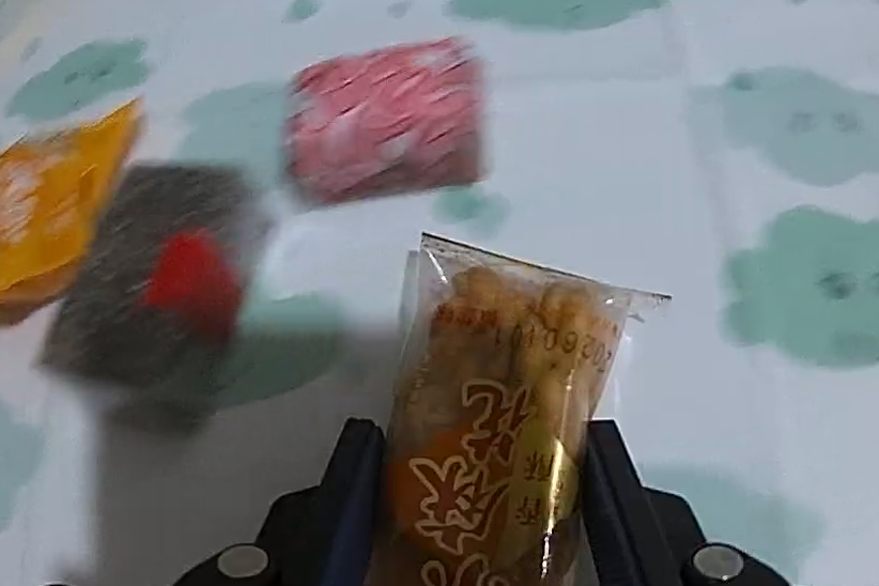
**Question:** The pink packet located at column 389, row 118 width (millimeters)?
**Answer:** Approximately 48 millimeters

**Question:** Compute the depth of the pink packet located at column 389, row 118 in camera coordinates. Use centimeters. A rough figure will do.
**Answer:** Approximately 15 centimeters

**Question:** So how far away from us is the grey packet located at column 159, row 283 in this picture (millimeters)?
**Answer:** Approximately 127 millimeters

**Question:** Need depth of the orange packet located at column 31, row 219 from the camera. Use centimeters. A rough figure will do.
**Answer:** Approximately 15 centimeters

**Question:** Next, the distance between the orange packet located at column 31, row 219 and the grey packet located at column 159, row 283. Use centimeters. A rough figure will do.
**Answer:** Approximately 6 centimeters

